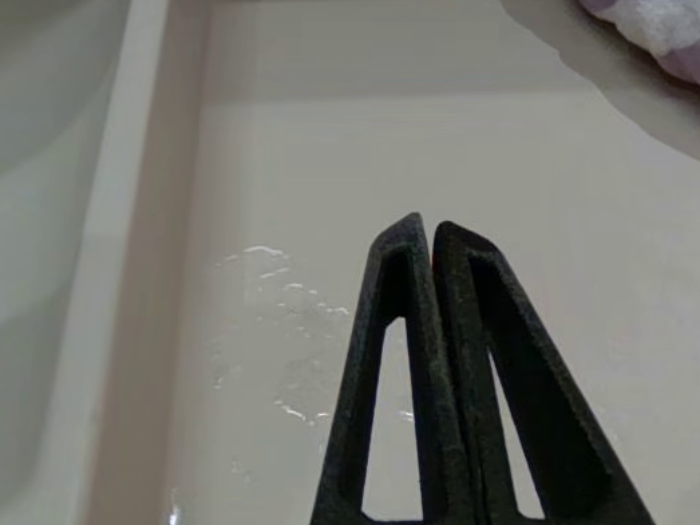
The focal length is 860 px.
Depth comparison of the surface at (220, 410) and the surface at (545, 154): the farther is the surface at (545, 154).
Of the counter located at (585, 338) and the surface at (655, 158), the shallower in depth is the counter located at (585, 338).
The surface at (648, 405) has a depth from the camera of 11 inches.
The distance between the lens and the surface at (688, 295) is 12 inches.
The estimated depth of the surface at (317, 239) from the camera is 13 inches.
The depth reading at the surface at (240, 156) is 14 inches.
